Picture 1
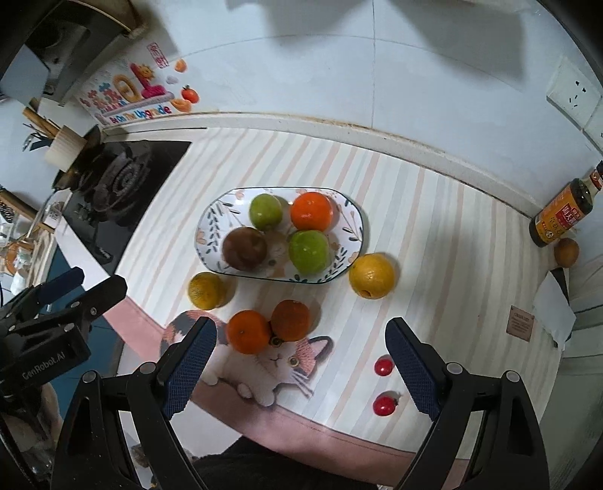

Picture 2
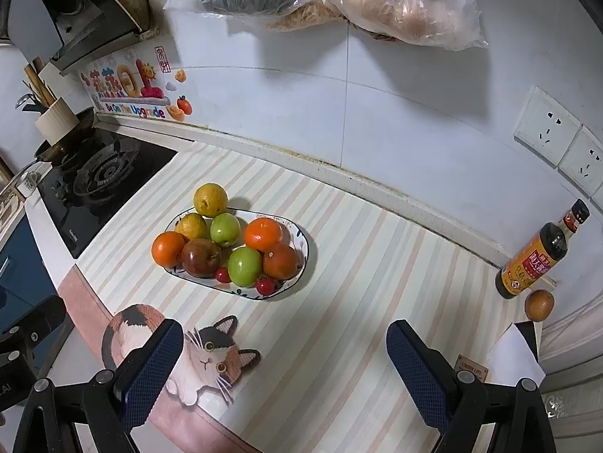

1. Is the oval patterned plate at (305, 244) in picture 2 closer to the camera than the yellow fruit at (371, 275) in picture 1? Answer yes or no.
No.
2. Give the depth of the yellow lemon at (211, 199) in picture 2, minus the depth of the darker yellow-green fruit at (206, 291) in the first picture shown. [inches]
4.2 in.
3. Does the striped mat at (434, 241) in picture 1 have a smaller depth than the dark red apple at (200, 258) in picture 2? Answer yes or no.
Yes.
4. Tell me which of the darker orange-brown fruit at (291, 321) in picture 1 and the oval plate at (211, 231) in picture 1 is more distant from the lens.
The oval plate.
